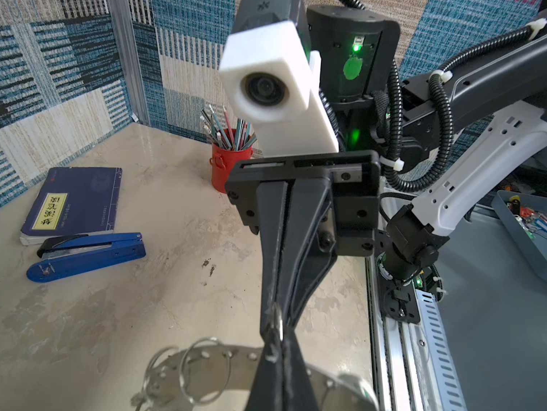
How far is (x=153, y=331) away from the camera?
0.368 m

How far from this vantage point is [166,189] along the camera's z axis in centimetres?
57.2

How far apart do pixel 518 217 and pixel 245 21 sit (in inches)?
36.15

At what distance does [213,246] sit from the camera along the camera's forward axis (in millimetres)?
485

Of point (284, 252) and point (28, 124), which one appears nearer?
point (284, 252)

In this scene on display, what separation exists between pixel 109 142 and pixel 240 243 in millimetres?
465

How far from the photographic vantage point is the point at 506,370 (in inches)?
16.09

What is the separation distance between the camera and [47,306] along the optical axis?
0.367 m

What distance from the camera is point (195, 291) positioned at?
1.373 ft

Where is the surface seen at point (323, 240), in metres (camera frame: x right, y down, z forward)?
(0.032, 0.021, 0.160)

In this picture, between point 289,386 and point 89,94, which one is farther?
point 89,94

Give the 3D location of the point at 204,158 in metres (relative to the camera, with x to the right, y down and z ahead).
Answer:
(-0.192, -0.122, 0.679)

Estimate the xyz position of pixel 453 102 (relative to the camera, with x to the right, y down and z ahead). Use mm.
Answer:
(172, -92, 225)

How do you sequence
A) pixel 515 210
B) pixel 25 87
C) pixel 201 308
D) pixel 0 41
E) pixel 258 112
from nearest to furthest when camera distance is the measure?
pixel 258 112, pixel 201 308, pixel 0 41, pixel 25 87, pixel 515 210

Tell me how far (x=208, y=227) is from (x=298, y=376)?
0.467m

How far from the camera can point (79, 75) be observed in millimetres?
579

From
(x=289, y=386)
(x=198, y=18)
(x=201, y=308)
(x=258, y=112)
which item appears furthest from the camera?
(x=198, y=18)

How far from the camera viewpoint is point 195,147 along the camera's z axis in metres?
0.712

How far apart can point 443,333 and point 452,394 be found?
8.9cm

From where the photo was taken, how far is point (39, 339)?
33.9 cm

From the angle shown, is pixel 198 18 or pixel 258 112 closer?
pixel 258 112

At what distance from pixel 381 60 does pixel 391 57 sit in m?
0.011

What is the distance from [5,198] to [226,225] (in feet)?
1.436
